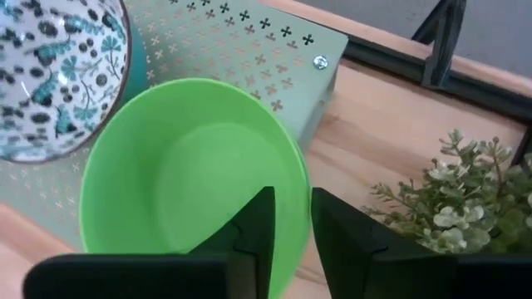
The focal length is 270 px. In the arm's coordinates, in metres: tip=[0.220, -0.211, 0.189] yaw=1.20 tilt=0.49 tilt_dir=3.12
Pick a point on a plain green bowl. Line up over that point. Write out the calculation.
Plain green bowl: pixel (194, 146)
Where the gripper would land: (295, 196)
Gap right in the image: about -0.060 m
Gap up in the image: about 0.026 m
Image right, in the arm's axes = (cos(yaw), sin(yaw)) = (cos(1.20), sin(1.20)) = (0.362, 0.932)
Image up, in the arm's axes = (-sin(yaw), cos(yaw)) = (-0.932, 0.362)
Move = gap right * image right + gap up * image up = -0.060 * (0.362, 0.932) + 0.026 * (-0.932, 0.362) = (-0.046, -0.047) m
New position = tip + move = (0.220, -0.211) + (-0.046, -0.047) = (0.174, -0.258) m
Distance to move = sqrt((-0.046)^2 + (-0.047)^2) = 0.066 m
Already lined up (within 0.02 m)? 0.066 >= 0.02, so no
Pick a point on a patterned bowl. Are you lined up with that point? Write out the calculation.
Patterned bowl: pixel (65, 36)
Where the gripper would land: (295, 196)
Gap right in the image: about -0.157 m
Gap up in the image: about 0.104 m
Image right, in the arm's axes = (cos(yaw), sin(yaw)) = (cos(1.20), sin(1.20)) = (0.362, 0.932)
Image up, in the arm's axes = (-sin(yaw), cos(yaw)) = (-0.932, 0.362)
Move = gap right * image right + gap up * image up = -0.157 * (0.362, 0.932) + 0.104 * (-0.932, 0.362) = (-0.154, -0.109) m
New position = tip + move = (0.220, -0.211) + (-0.154, -0.109) = (0.066, -0.320) m
Distance to move = sqrt((-0.154)^2 + (-0.109)^2) = 0.189 m
Lined up (within 0.02 m)? 0.189 >= 0.02, so no
